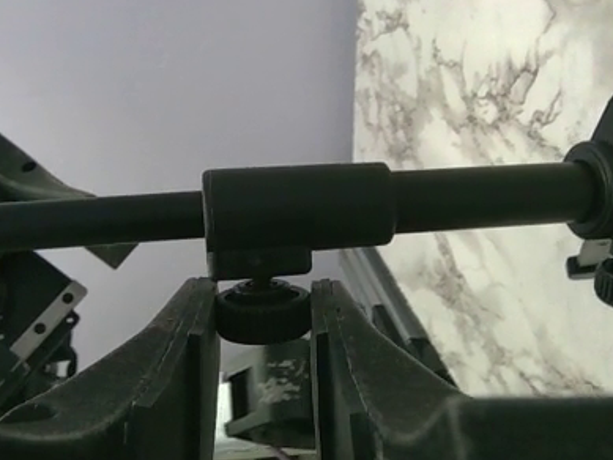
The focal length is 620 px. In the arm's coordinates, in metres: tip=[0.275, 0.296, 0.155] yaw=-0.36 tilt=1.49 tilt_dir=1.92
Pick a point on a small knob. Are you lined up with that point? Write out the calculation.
Small knob: at (263, 315)
Spot straight below the gripper: (610, 282)
Error right in the image ≈ 0.023 m (measured in the arm's xy plane; from this camera angle, the point appears left of the landing spot)
Error up in the image ≈ -0.001 m
Image right, in the arm's axes = (cos(yaw), sin(yaw)) = (cos(-0.36), sin(-0.36)) = (0.936, -0.352)
Image up, in the arm's axes = (-sin(yaw), cos(yaw)) = (0.352, 0.936)
Move = error right × image right + error up × image up = 0.023 × (0.936, -0.352) + (-0.001) × (0.352, 0.936) = (0.021, -0.009) m
Target = tip + move = (0.275, 0.296) + (0.021, -0.009) = (0.296, 0.287) m
Distance to move = √(0.021² + (-0.009)²) = 0.023 m
Lined up (within 0.02 m)? 0.023 ≥ 0.02, so no
